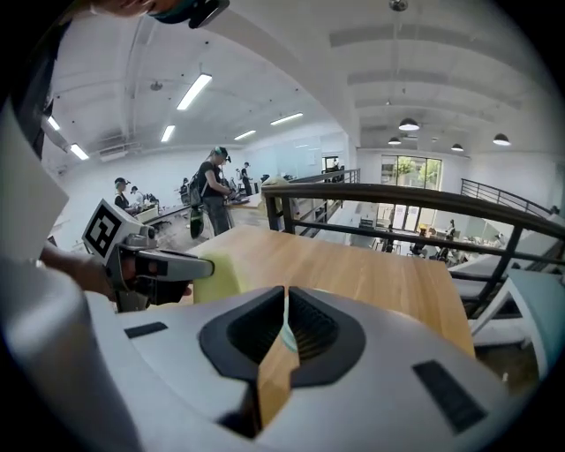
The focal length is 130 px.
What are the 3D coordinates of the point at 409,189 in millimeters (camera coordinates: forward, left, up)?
(442, -521, 143)

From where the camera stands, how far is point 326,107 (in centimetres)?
183.7

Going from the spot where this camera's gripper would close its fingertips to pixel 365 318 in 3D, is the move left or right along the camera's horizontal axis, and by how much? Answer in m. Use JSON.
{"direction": "right", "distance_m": 0.048}

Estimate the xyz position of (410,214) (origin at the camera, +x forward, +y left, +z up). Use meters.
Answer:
(4.912, -5.746, 0.374)

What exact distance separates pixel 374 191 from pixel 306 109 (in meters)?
5.20

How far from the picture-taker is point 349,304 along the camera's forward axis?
7.2cm

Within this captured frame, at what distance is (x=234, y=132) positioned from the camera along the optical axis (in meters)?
5.50

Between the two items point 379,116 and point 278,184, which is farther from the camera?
point 379,116

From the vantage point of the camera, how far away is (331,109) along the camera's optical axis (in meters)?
1.99

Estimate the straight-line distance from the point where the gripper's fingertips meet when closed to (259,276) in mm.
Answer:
383

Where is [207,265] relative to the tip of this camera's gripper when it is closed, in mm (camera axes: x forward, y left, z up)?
(60, 103, -6)

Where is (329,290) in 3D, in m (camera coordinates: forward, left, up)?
(0.369, -0.130, -0.203)

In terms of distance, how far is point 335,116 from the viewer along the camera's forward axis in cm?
226.9

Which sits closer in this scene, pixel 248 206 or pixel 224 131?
pixel 248 206

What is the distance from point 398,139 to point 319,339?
6.92 metres

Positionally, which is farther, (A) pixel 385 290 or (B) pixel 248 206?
(B) pixel 248 206

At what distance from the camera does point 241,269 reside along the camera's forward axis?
1.615 ft

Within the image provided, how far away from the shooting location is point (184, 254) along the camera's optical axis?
180 mm

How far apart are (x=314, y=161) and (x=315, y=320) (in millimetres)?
5408

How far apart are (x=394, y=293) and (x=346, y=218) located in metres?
2.42

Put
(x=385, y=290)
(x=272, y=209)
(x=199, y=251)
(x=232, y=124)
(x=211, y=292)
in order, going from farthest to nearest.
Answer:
(x=232, y=124) > (x=272, y=209) > (x=199, y=251) > (x=385, y=290) > (x=211, y=292)

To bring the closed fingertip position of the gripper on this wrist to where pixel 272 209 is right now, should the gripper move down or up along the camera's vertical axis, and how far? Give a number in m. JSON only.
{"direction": "up", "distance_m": 0.148}

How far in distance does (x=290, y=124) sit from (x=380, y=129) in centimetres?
373.9

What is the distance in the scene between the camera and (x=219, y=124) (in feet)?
14.87

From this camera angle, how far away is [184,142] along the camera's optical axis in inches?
164.98

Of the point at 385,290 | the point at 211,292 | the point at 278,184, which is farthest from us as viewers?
the point at 278,184

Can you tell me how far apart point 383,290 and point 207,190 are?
177.1cm
